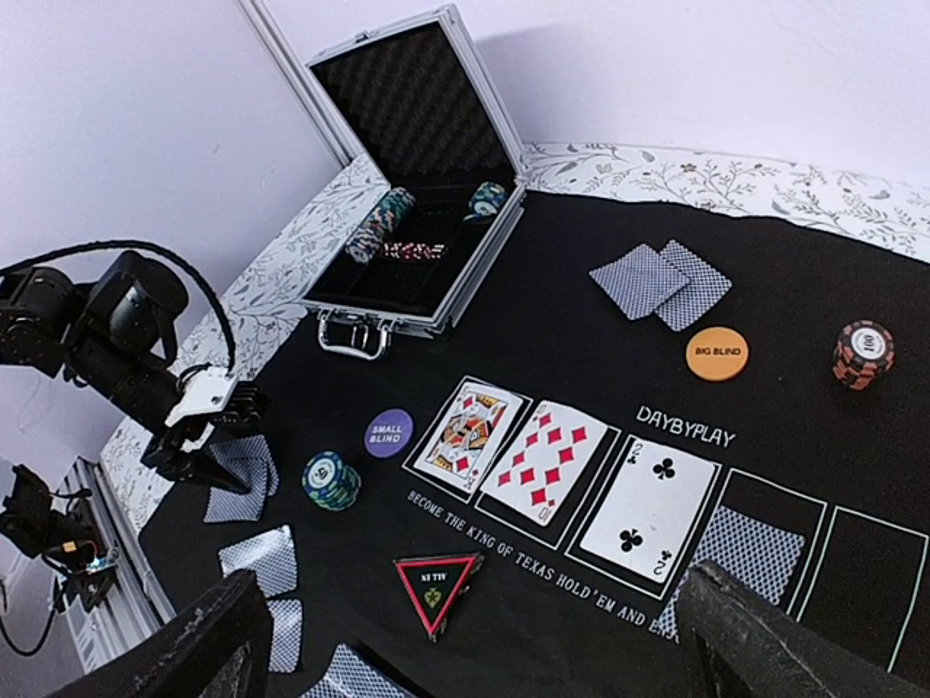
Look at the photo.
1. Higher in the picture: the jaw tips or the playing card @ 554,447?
The playing card @ 554,447
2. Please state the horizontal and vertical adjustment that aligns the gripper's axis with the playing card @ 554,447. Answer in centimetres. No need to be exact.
6 cm right and 12 cm down
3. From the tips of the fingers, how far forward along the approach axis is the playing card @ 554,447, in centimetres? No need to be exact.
Around 22 cm
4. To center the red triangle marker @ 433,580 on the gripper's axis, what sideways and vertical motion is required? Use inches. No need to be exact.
1 in left and 7 in down
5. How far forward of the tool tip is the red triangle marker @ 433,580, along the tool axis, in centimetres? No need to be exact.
Around 15 cm
